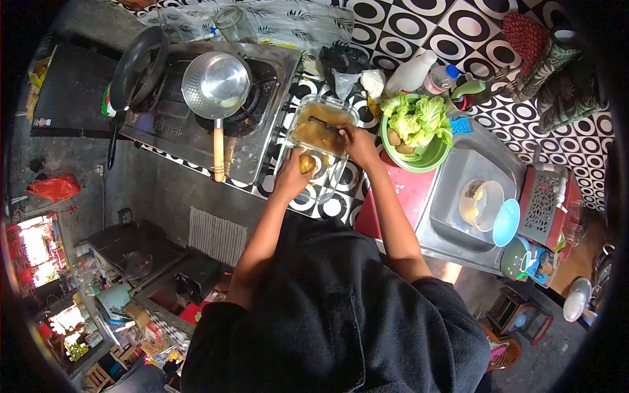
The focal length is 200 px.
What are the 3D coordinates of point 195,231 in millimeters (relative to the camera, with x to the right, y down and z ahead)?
(-1013, 353, 1491)

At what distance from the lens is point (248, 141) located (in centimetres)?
47.3

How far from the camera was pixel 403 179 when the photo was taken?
1.867 feet

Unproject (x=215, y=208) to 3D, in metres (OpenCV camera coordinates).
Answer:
(-0.769, 0.146, 1.456)

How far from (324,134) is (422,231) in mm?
443

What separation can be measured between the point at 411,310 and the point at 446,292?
3.93 inches

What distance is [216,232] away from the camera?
1.487 meters

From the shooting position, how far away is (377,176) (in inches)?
17.15

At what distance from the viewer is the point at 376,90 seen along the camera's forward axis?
515 millimetres

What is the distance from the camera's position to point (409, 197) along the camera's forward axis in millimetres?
570

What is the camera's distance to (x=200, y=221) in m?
1.483

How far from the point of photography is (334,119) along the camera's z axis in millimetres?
558

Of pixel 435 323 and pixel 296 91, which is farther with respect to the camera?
pixel 296 91

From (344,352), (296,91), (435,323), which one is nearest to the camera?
(344,352)

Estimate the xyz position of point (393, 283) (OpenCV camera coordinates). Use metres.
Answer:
(0.122, 0.141, 0.265)

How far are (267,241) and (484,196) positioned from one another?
0.734 m

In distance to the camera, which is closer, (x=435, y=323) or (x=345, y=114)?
(x=435, y=323)

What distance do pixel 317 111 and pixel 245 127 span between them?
21.3cm

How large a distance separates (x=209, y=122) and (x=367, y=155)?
16.23 inches

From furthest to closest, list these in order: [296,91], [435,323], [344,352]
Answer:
[296,91]
[435,323]
[344,352]

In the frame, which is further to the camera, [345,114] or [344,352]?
[345,114]

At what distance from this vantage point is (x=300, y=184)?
1.578 ft

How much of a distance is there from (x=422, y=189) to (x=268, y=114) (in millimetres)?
499
